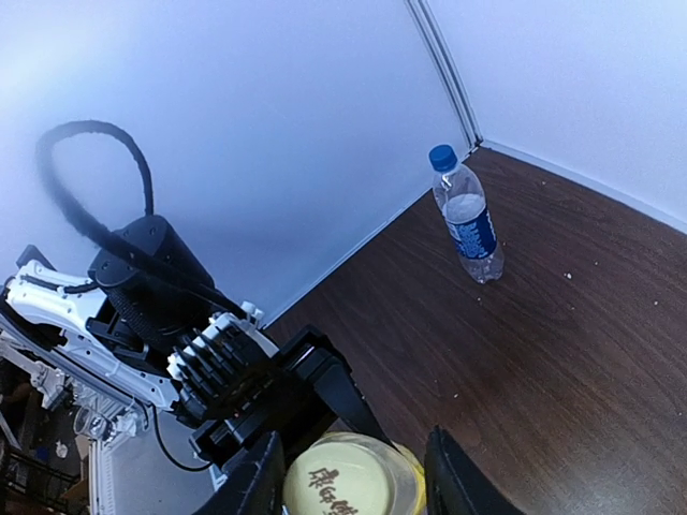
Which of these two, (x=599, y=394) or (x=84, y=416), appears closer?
(x=599, y=394)

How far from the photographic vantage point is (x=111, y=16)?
1.279ft

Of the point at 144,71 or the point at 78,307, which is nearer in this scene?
the point at 78,307

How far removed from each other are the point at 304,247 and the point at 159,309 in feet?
1.804

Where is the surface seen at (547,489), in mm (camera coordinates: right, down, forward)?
(223, 262, 307)

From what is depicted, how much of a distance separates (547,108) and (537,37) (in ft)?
0.451

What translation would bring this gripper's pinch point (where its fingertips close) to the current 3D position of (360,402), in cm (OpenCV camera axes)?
(0.4, 2.0, 8.1)

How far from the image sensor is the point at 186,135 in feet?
1.766

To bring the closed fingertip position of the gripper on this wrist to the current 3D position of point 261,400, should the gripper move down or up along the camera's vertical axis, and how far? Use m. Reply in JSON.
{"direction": "down", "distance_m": 0.020}

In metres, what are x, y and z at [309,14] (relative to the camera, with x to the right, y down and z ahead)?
(-0.068, -0.418, 0.535)

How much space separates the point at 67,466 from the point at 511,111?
3430 mm

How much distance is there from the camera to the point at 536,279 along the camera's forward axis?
19.33 inches

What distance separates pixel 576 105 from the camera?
472 millimetres

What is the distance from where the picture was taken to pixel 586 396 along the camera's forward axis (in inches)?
13.80

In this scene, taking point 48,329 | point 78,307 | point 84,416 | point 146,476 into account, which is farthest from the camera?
point 84,416

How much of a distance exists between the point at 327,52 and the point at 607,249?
56.7 centimetres

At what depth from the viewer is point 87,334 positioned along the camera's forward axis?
0.253 meters

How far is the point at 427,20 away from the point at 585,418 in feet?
2.367

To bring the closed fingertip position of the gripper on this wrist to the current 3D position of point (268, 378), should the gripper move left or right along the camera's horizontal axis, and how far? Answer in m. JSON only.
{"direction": "left", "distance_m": 0.038}

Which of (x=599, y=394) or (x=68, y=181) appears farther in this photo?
(x=68, y=181)

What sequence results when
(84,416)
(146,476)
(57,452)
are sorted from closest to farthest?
1. (146,476)
2. (84,416)
3. (57,452)

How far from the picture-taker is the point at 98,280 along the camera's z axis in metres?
0.178

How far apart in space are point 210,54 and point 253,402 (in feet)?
1.779

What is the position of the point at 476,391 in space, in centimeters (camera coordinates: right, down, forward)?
(16.6, 17.7, 43.4)

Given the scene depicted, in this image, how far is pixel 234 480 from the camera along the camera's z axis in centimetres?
6.5

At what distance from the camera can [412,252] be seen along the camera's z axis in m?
0.651

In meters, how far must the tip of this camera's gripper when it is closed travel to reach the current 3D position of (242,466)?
0.034
